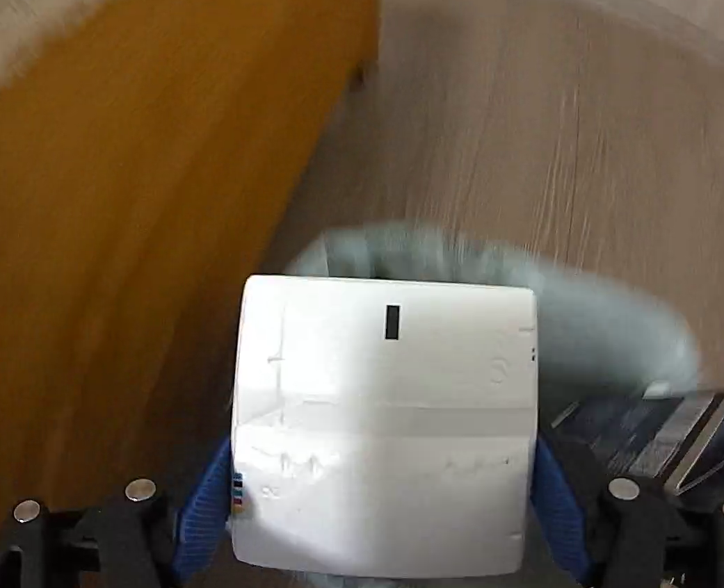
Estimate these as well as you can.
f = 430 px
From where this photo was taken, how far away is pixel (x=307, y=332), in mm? 97 millimeters
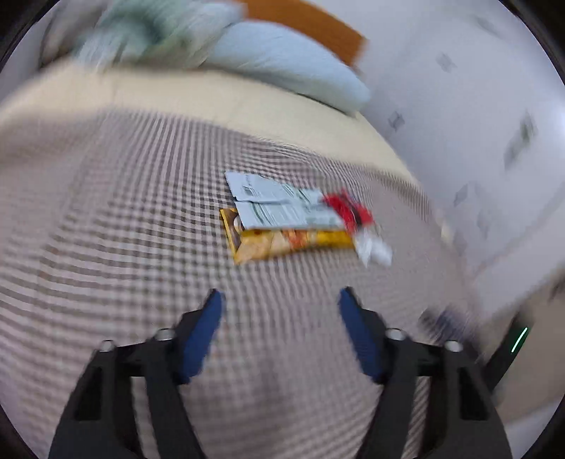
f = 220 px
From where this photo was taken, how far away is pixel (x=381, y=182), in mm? 574 millimeters
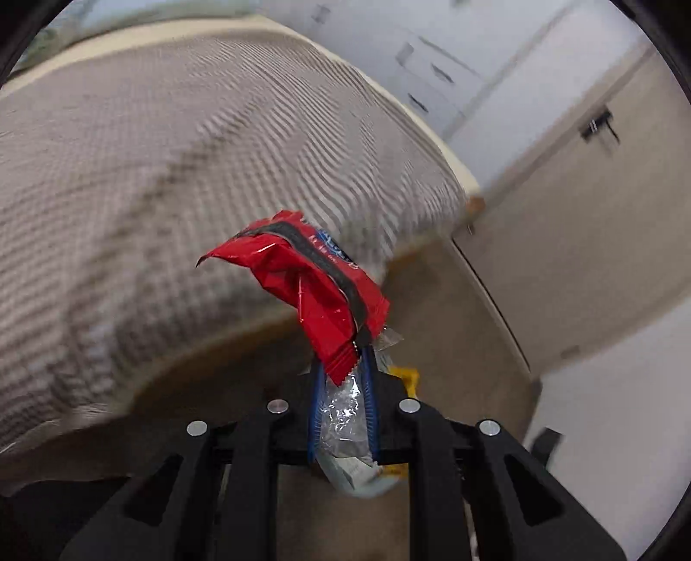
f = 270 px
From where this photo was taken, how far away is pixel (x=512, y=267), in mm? 1012 millimeters
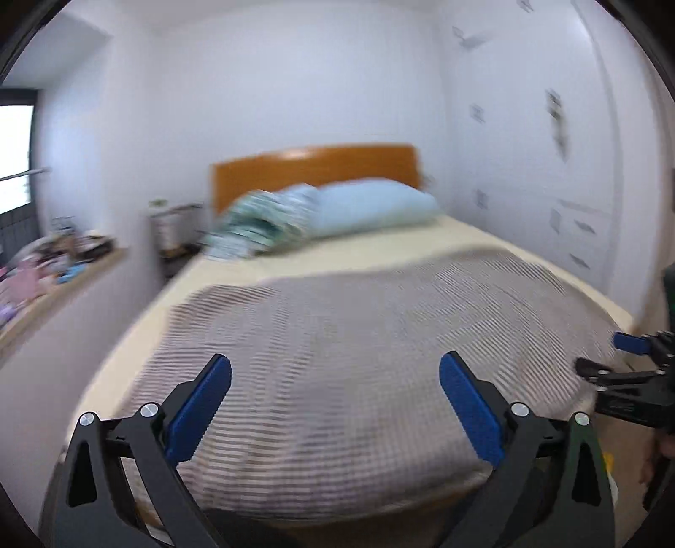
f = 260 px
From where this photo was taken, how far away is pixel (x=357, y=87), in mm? 1772 millimeters
